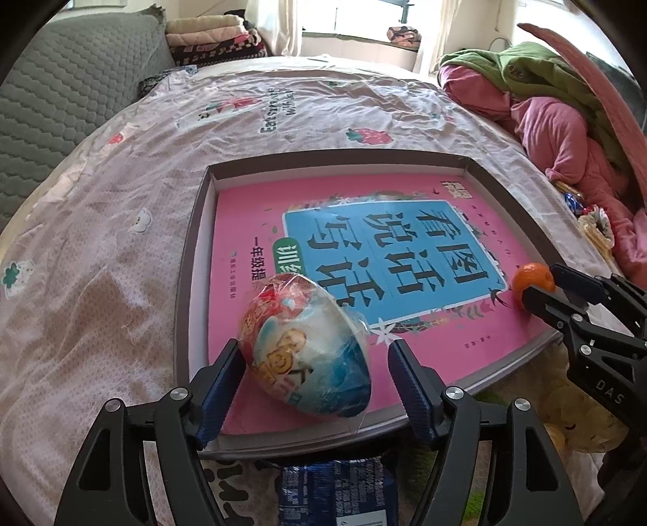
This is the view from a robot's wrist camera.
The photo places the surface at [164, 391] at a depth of 11.3 cm.
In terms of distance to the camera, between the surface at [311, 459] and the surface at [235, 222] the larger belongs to the surface at [235, 222].
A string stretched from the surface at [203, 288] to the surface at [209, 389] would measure 8.8 cm.
